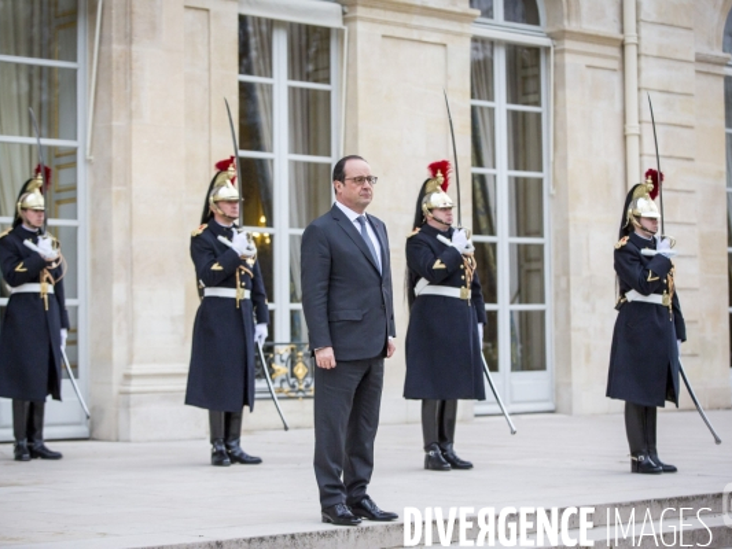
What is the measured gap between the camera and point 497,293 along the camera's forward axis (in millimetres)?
21268

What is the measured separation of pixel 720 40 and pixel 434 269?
11762mm

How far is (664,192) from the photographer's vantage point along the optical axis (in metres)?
22.5

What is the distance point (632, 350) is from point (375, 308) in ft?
12.7

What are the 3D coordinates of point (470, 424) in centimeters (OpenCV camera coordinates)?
(101, 145, 1970)

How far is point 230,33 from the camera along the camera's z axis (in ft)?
59.2

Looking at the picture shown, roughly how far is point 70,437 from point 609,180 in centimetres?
770

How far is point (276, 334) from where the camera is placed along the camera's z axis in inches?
741

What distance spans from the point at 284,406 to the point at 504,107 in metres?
4.92

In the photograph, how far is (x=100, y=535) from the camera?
27.9 ft

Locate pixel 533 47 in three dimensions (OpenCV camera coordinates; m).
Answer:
(1.82, -2.47, 22.10)

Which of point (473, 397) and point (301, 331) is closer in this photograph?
point (473, 397)

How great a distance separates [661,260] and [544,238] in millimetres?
9085

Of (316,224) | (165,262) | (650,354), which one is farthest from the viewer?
(165,262)

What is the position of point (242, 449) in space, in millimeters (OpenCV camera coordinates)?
(-907, 1285, 14931)

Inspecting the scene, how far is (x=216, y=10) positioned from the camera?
17.9m

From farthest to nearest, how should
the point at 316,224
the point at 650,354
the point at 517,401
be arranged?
the point at 517,401
the point at 650,354
the point at 316,224

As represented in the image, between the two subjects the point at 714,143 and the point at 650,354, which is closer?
the point at 650,354

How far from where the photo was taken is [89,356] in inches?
670

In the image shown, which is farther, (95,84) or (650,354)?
(95,84)

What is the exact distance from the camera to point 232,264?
13.7 metres

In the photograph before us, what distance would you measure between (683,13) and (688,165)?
178 centimetres

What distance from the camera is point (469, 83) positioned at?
808 inches
